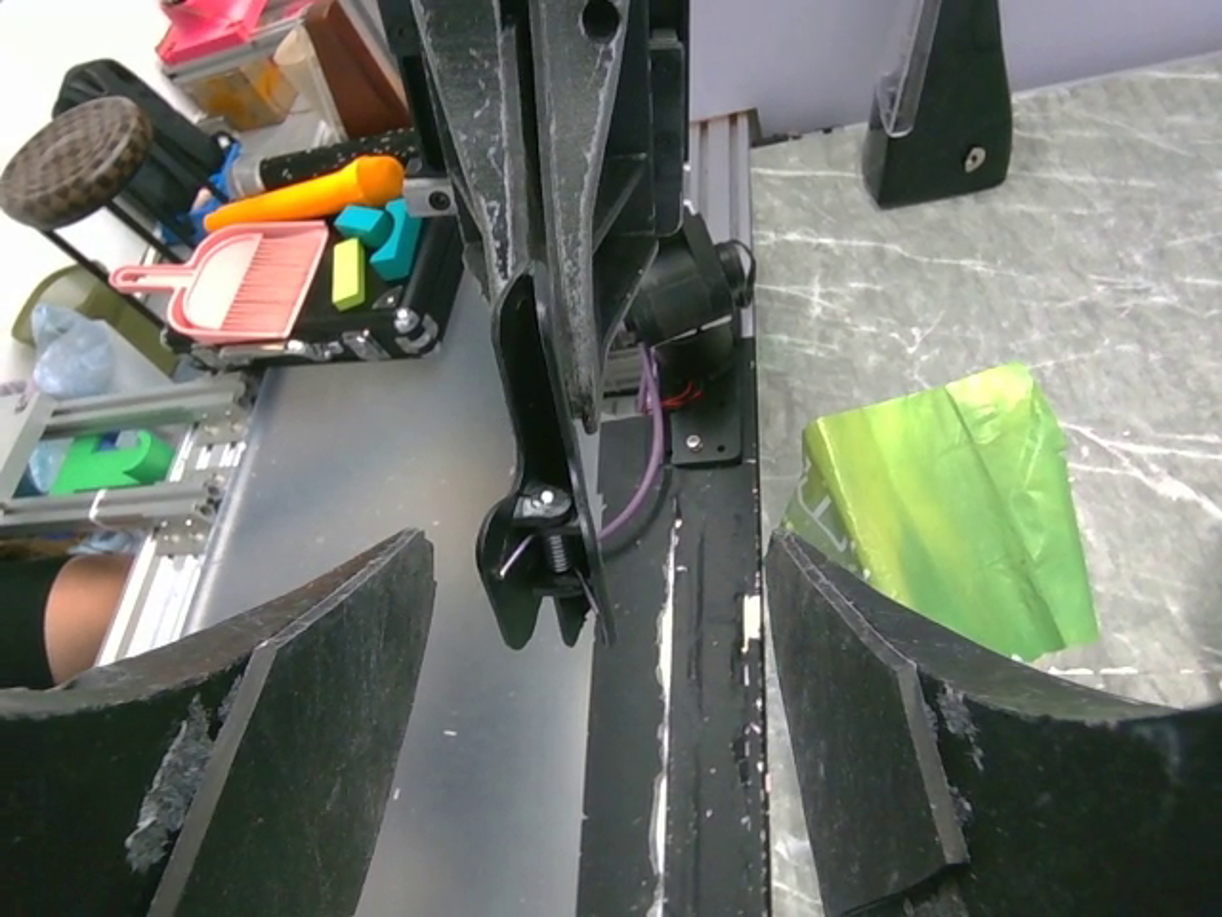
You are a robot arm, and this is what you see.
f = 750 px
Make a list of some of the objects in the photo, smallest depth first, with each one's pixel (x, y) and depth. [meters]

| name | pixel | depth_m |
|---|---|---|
| green plastic object | [953, 501] | 0.321 |
| teal plastic block | [373, 228] | 0.695 |
| yellow block | [348, 258] | 0.700 |
| orange handle tool | [367, 180] | 0.706 |
| pink dustpan | [243, 283] | 0.722 |
| green plastic object | [90, 465] | 0.788 |
| brown round stool | [79, 165] | 1.487 |
| clear plastic bag | [77, 358] | 1.827 |
| green plastic object | [71, 287] | 1.956 |

